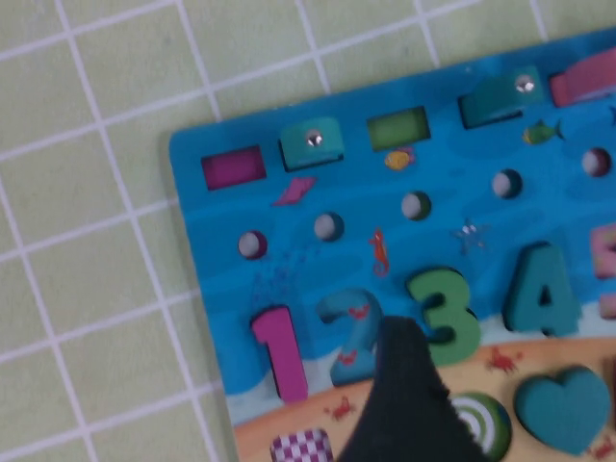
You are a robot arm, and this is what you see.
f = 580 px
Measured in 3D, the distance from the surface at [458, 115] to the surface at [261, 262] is 11 cm.
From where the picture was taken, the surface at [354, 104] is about 25 cm away.
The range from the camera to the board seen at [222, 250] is 25 cm.
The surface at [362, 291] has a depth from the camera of 25 cm.
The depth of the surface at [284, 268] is 25 cm.
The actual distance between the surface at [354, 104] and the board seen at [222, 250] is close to 8 cm.
